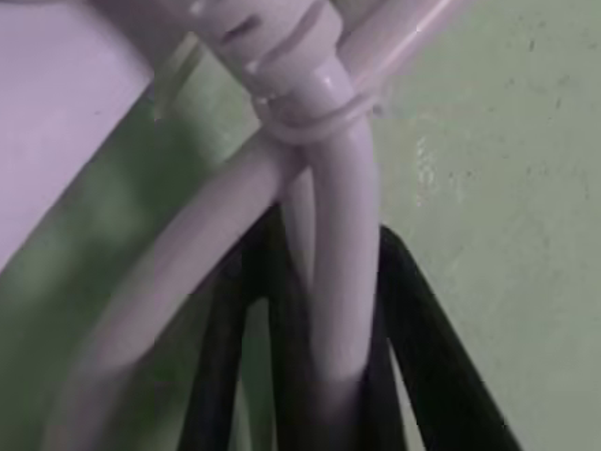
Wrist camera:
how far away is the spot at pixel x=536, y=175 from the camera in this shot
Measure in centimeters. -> About 14.7cm
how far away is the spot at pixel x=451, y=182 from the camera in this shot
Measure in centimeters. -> About 13.9cm
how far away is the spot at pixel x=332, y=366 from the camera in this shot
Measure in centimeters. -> About 9.1cm
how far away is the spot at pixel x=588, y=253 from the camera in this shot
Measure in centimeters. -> About 15.4cm
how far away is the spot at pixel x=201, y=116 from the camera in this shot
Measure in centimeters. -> About 11.8cm
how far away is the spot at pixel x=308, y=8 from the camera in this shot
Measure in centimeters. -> About 8.0cm
